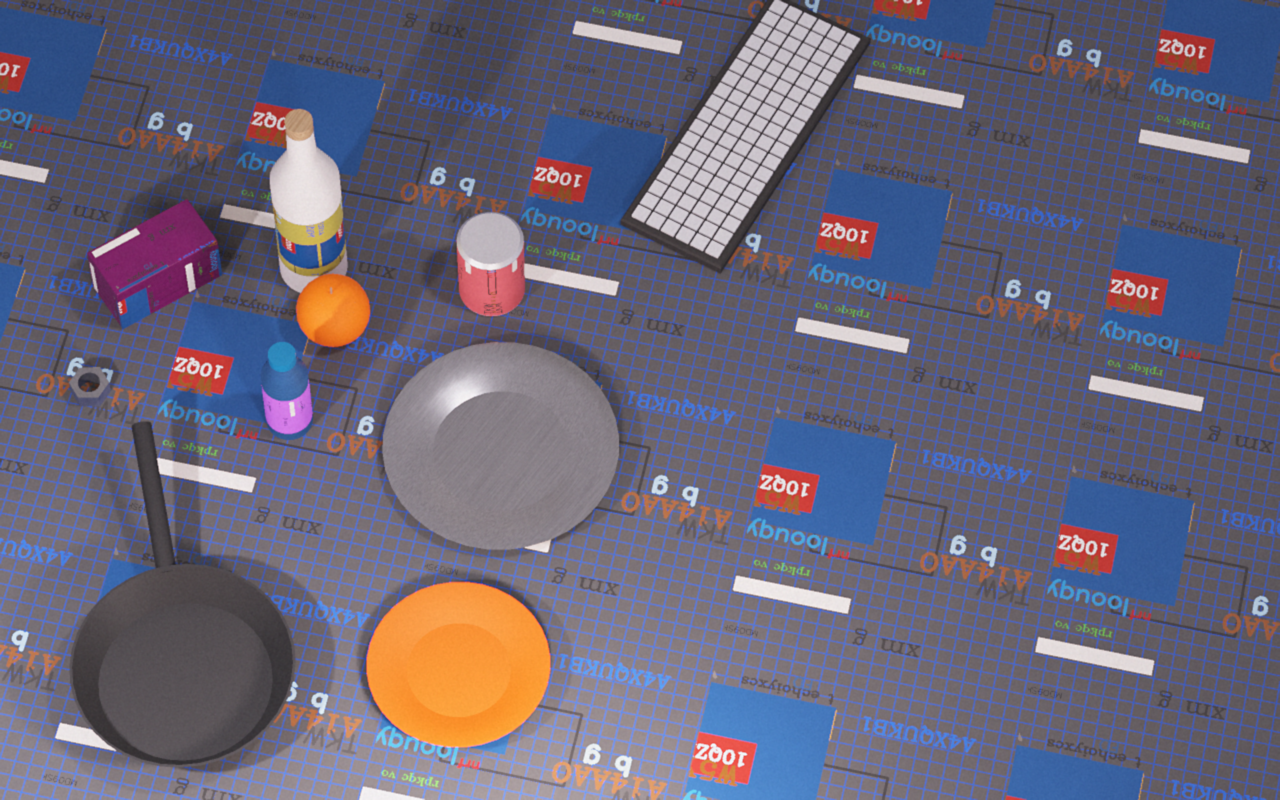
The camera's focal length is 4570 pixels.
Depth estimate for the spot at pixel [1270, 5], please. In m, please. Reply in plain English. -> The depth is 5.33 m.
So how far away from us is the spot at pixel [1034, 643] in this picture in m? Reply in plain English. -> It's roughly 4.92 m from the lens.
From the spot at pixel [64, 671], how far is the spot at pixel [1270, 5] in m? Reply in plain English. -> 1.61 m or so.
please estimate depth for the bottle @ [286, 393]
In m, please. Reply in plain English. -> Approximately 4.95 m.
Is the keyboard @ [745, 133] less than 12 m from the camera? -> Yep.
